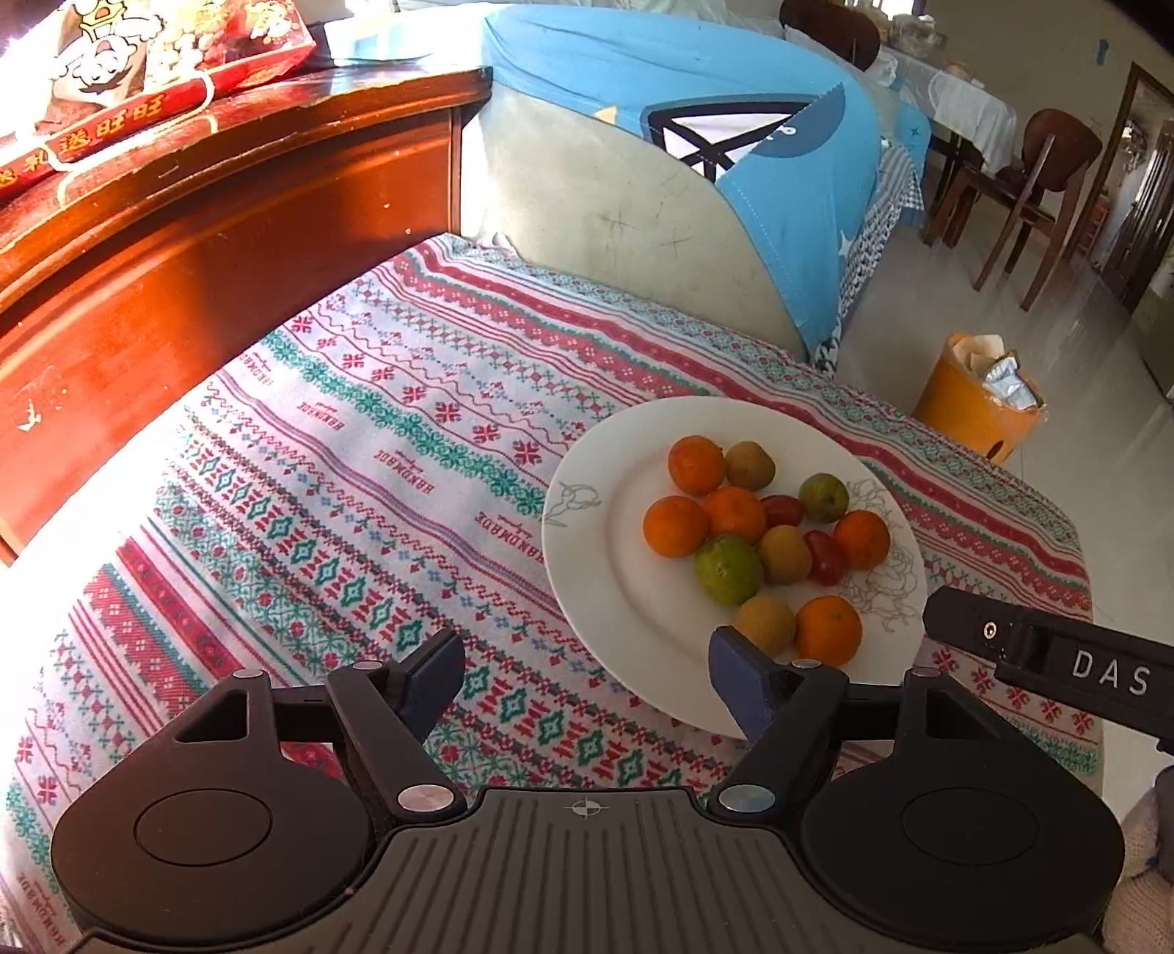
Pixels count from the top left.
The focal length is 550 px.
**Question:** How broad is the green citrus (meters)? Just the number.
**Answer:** 0.029

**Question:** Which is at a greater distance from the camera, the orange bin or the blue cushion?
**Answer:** orange bin

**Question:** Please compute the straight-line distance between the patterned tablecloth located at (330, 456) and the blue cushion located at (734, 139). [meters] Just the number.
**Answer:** 0.311

